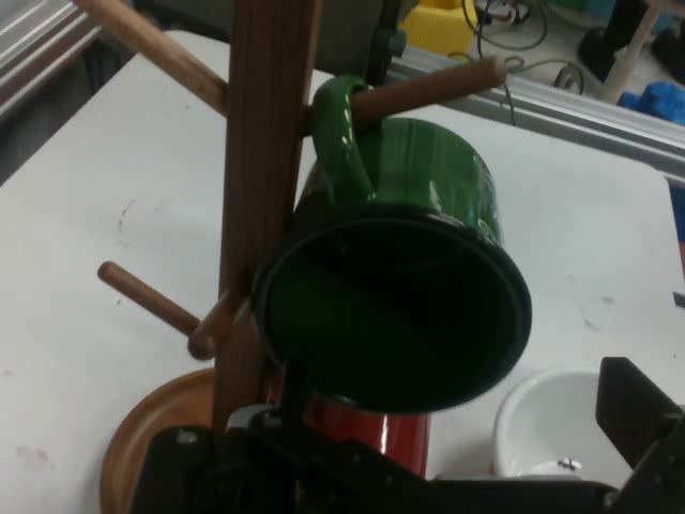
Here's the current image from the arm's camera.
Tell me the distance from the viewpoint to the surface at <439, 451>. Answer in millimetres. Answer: 446mm, roughly.
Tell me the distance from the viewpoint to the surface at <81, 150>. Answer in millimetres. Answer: 606mm, roughly.
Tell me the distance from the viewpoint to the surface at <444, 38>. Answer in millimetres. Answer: 1014mm, roughly.
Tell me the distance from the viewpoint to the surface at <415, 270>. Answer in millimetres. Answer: 271mm, roughly.
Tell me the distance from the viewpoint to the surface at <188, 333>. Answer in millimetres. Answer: 287mm, roughly.
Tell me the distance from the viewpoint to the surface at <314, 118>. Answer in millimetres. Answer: 204mm, roughly.
